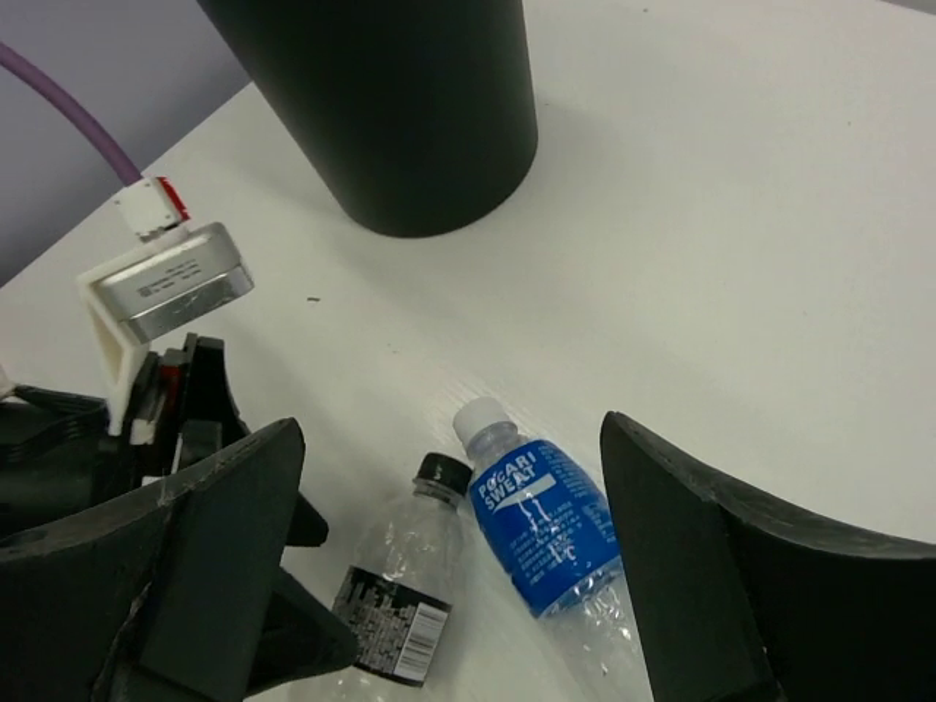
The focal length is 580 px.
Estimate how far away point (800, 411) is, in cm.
32.2
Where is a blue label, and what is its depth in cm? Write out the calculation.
Position in the image: (544, 518)
Endpoints: (504, 458), (584, 578)
Apparent span = sqrt((584 - 504)**2 + (578 - 458)**2) = 144 px
True span ~ 6.7 cm
Distance = focal length * true span / apparent span = 580 * 6.7 / 144 = 27.0 cm
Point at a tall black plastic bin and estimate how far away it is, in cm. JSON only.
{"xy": [404, 95], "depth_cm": 32.3}
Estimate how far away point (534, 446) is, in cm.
29.1
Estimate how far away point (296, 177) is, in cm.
50.7
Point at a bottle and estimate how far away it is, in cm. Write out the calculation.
Position in the image: (398, 595)
Endpoints: (349, 569), (449, 613)
Apparent span = sqrt((449 - 349)**2 + (613 - 569)**2) = 109 px
True span ~ 5.5 cm
Distance = focal length * true span / apparent span = 580 * 5.5 / 109 = 29.3 cm
